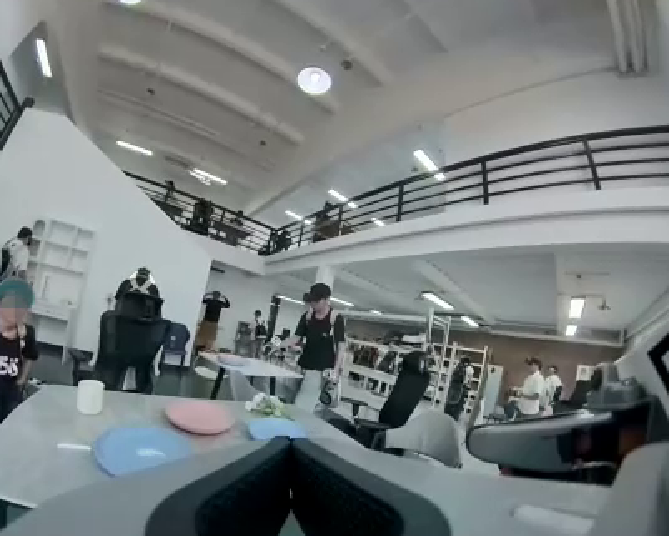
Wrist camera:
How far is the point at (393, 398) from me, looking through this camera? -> 187.5 centimetres.
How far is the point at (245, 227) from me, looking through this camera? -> 645.7 centimetres.
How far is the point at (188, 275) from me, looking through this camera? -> 381.2 centimetres.
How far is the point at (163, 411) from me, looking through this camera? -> 66.1 centimetres.
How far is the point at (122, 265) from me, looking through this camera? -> 298.7 centimetres.
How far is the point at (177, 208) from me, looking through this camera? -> 520.4 centimetres.
